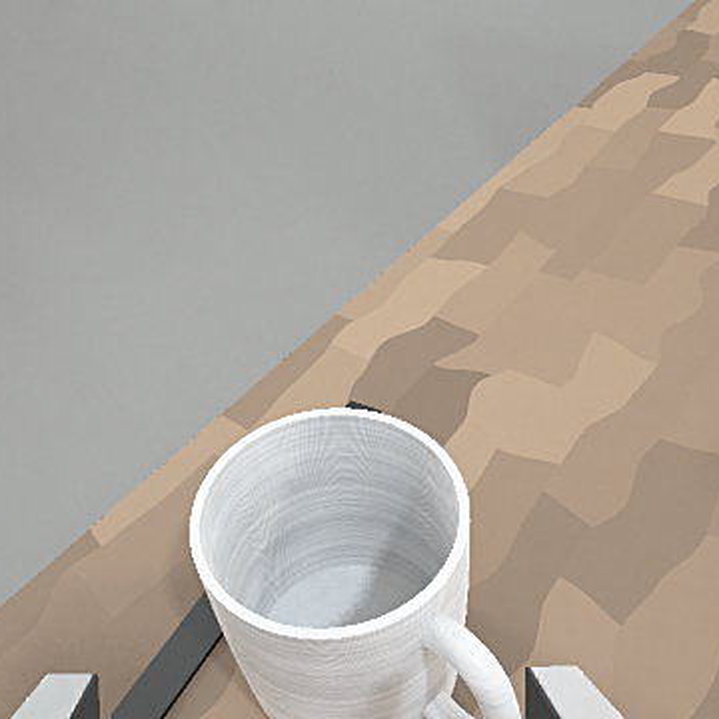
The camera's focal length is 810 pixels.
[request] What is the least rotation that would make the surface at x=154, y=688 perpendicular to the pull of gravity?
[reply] 0°
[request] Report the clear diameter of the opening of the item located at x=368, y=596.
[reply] 7.7 centimetres
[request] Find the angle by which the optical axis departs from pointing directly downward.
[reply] 48°
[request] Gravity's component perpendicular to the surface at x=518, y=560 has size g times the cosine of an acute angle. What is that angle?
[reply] 0°
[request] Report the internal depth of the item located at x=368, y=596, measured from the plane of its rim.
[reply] 8.2 centimetres
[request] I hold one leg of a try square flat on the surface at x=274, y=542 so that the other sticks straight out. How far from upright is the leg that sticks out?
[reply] 87°
